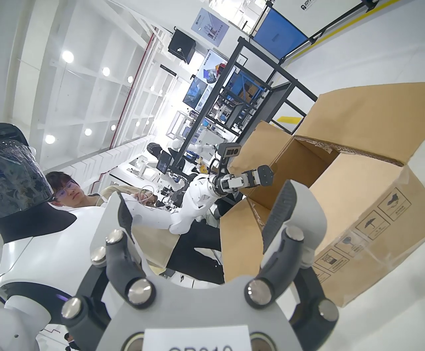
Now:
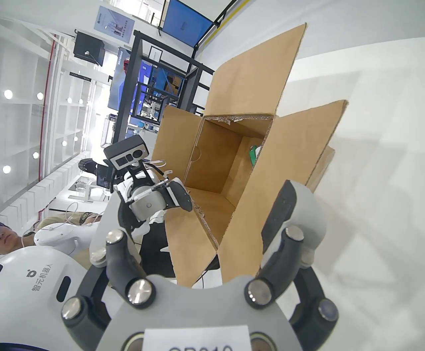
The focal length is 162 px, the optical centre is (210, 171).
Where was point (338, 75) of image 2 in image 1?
out of view
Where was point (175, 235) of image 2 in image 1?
[235, 249]
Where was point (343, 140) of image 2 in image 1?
out of view
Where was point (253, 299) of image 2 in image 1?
on the gripper
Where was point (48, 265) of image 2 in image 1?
hidden
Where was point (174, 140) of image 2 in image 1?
[255, 151]
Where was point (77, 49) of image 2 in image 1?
[172, 45]
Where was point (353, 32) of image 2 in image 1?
out of view
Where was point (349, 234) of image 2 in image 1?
out of view
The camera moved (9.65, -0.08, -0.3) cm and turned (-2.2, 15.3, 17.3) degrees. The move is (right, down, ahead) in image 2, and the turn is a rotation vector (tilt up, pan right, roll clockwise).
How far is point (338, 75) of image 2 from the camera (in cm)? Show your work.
Match in image 1: out of view, so can't triangulate
Depth ≈ 29.5 cm
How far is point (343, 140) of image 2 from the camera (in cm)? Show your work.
Match in image 1: out of view, so can't triangulate
Depth ≈ 27.1 cm
